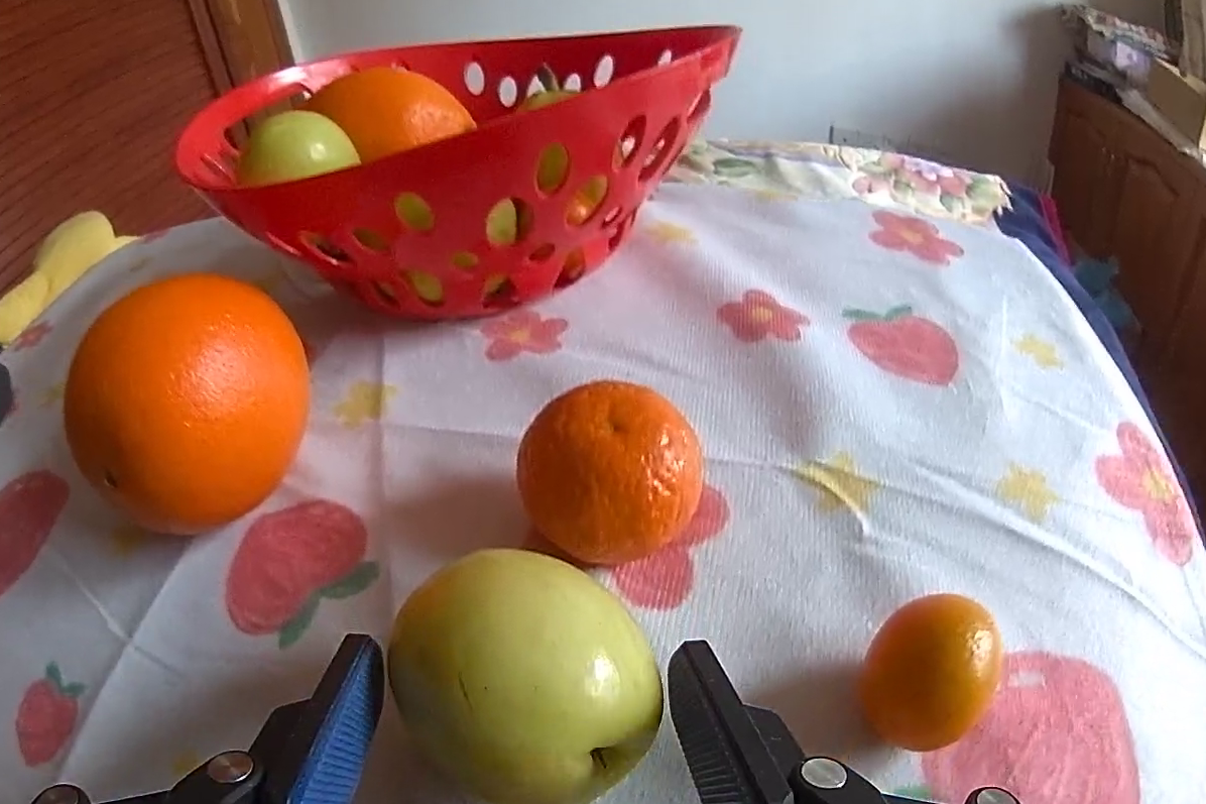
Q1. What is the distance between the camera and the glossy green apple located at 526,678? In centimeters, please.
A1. Around 9.8 centimeters.

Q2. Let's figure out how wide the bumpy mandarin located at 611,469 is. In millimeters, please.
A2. Around 46 millimeters.

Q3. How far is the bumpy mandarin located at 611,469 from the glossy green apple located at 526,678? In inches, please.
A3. Around 2.2 inches.

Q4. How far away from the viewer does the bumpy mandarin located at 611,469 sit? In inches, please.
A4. Around 5.4 inches.

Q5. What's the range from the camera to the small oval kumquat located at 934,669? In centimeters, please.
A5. Around 10.1 centimeters.

